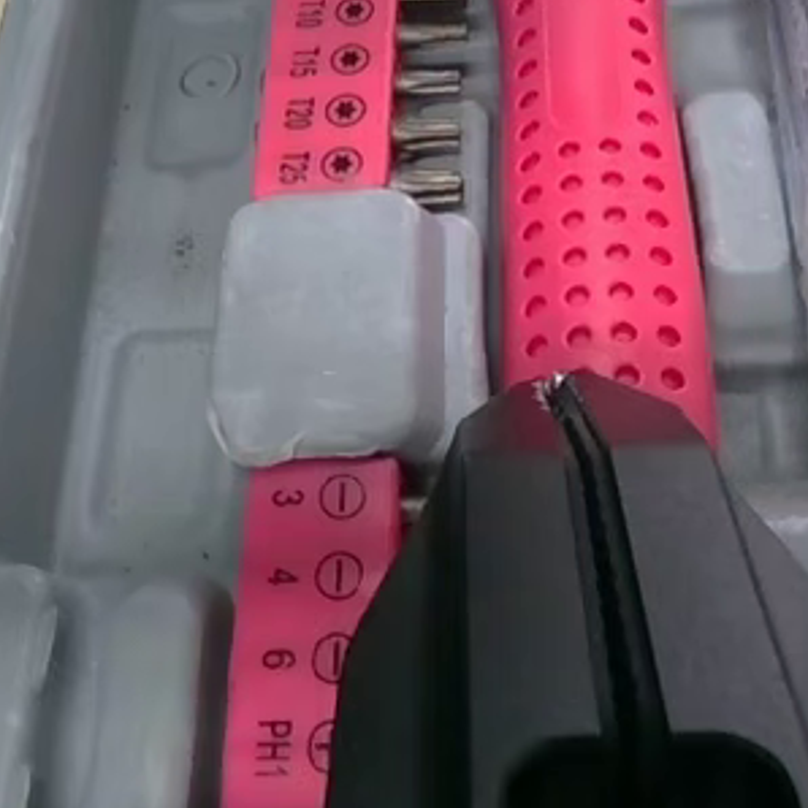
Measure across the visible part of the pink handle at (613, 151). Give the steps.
True span ~ 2.0 cm
Edge pixels: (506, 161), (681, 146)
Apparent span = sqrt((681 - 506)**2 + (161 - 146)**2) = 176 px
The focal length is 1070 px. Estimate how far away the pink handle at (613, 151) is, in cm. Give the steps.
Depth = focal length * true span / apparent span = 1070 * 2.0 / 176 = 12.2 cm
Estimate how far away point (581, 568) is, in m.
0.066
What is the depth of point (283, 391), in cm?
11.2
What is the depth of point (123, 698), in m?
0.104
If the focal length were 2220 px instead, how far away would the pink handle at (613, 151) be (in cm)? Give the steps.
Depth = focal length * true span / apparent span = 2220 * 2.0 / 176 = 25.2 cm
